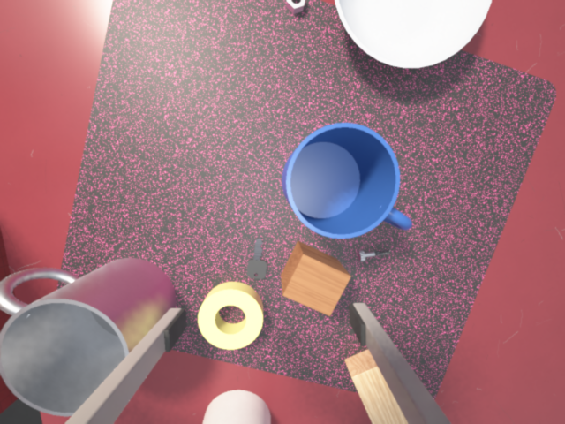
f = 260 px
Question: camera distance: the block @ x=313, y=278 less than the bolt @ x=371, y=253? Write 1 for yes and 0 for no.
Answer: 1

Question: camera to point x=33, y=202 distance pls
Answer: 256 mm.

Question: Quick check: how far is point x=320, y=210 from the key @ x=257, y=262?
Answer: 85 mm.

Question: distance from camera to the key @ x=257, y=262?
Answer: 270 mm.

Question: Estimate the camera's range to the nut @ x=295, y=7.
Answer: 234 mm.

